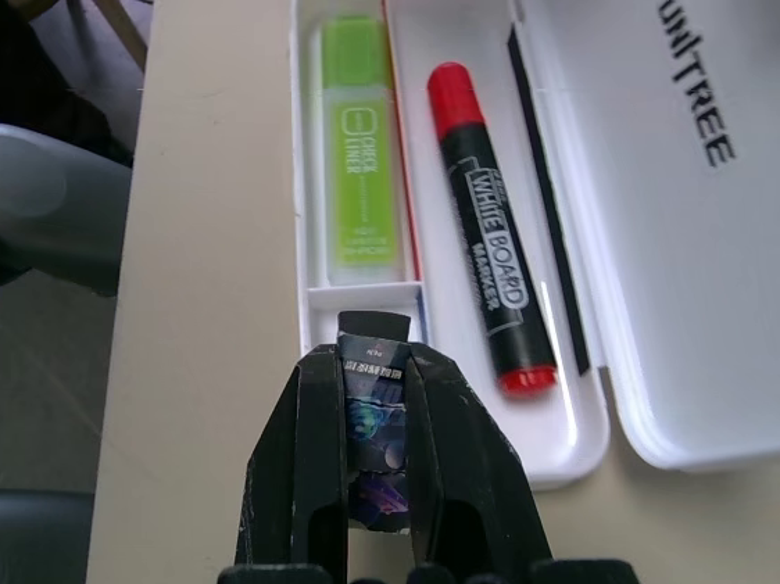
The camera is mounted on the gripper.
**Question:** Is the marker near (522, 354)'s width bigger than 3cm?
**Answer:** No.

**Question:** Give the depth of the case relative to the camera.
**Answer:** Its depth is about 16cm.

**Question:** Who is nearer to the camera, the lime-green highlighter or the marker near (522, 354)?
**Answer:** The marker sits closer.

